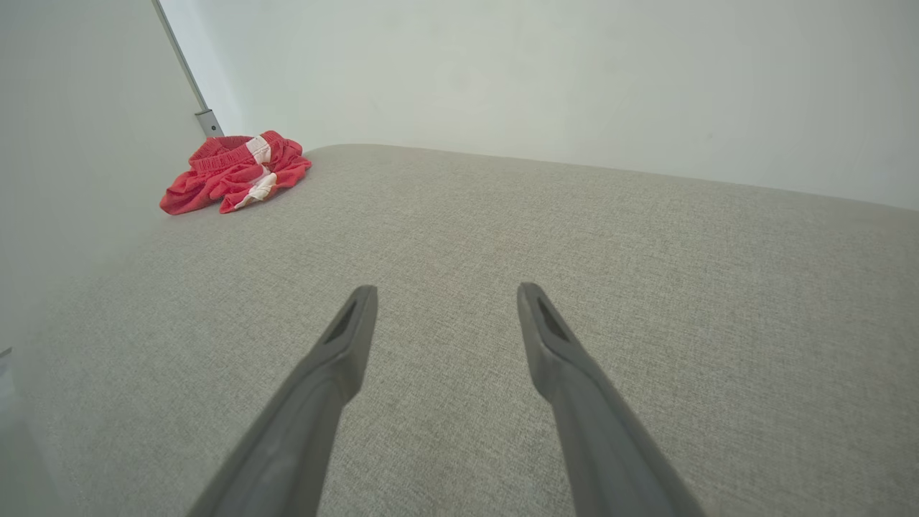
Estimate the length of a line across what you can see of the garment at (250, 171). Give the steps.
Actual span ≈ 16.9 cm
Edges: (175, 180), (311, 165)
Apparent span = sqrt((311 - 175)^2 + (180 - 165)^2) = 137 px
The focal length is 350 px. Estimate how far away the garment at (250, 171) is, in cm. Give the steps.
Distance = focal length * actual span / apparent span = 350 * 16.9 / 137 = 43.2 cm
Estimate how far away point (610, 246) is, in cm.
24.1
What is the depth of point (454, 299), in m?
0.223
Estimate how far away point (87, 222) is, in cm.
77.5
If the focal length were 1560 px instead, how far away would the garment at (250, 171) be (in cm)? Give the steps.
Distance = focal length * actual span / apparent span = 1560 * 16.9 / 137 = 192.4 cm
